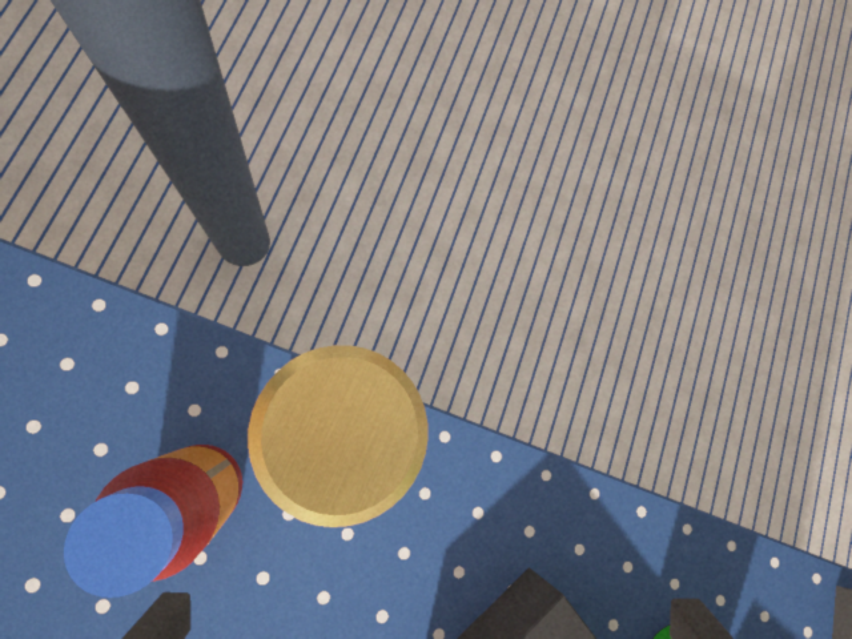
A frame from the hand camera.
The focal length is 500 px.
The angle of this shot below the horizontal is 75 deg.
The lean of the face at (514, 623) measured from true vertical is 0 deg.
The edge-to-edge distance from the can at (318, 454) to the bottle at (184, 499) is 1 inch.
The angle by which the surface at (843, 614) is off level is 90 deg.
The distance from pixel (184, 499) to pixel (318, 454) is 3 inches.
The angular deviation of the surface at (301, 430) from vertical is 90 deg.
